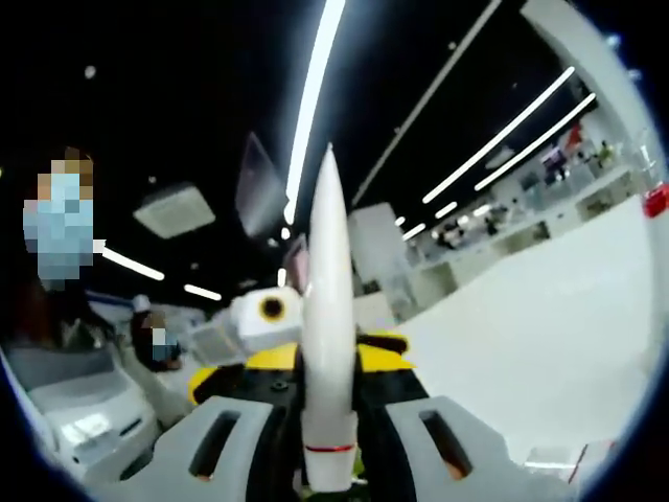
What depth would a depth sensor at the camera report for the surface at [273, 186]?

0.78 m.

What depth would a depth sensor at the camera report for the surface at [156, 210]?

2.05 m.

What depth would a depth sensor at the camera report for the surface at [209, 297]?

4.69 m.

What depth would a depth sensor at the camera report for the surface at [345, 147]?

3.11 m.

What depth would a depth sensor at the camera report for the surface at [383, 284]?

4.54 m.

